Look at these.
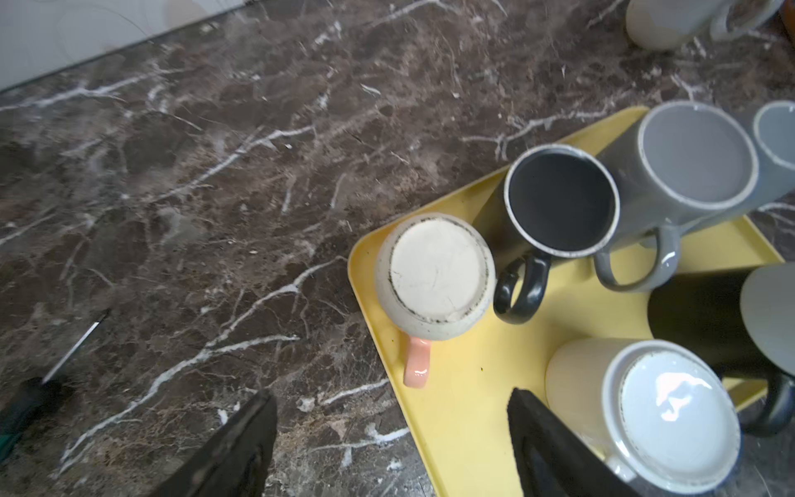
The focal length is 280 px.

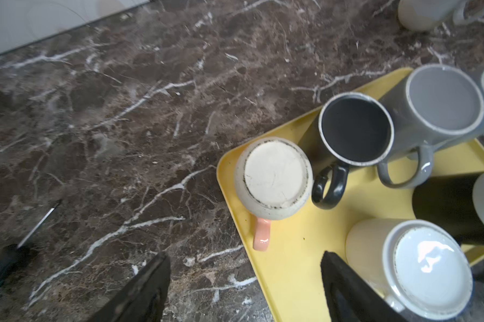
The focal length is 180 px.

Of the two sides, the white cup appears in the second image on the right.
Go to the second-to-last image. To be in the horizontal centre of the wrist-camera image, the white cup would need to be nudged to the left.
